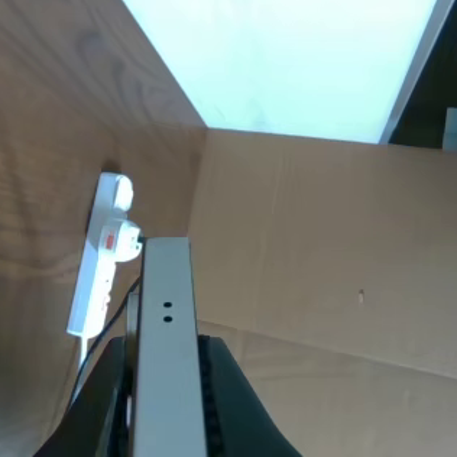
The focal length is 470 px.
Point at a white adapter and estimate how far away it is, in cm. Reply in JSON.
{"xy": [113, 233], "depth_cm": 57.2}
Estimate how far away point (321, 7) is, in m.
0.545
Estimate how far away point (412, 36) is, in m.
0.570
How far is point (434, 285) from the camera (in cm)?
83.5
